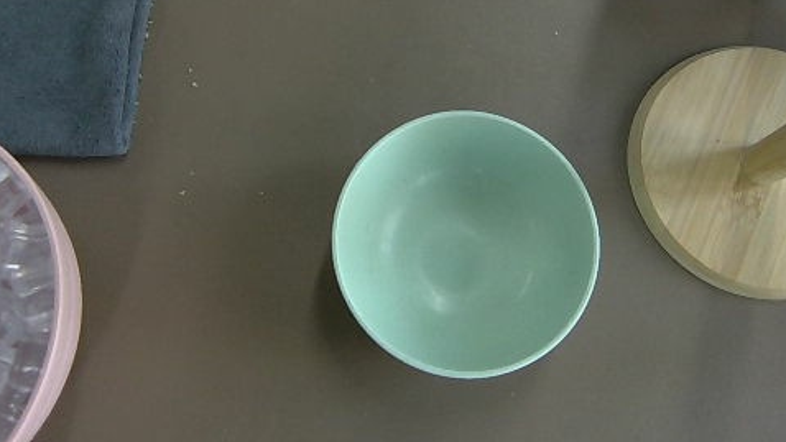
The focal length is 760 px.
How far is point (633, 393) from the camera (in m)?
0.41
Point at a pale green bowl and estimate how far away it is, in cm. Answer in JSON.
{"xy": [466, 237], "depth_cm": 42.7}
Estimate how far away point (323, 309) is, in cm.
42.8
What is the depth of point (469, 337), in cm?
39.4
